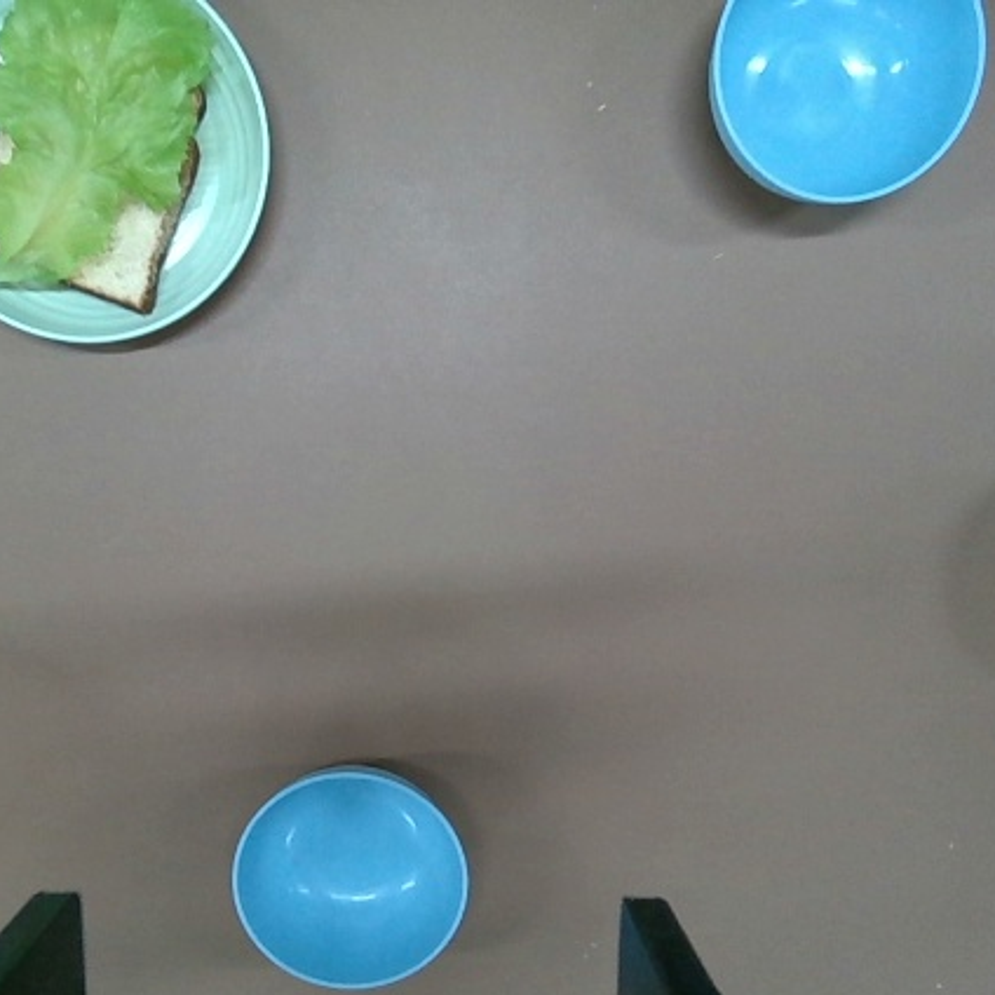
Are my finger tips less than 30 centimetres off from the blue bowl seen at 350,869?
No

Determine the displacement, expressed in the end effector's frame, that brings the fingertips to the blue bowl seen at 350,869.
2.9 centimetres to the left, 15.5 centimetres down, 38.4 centimetres forward

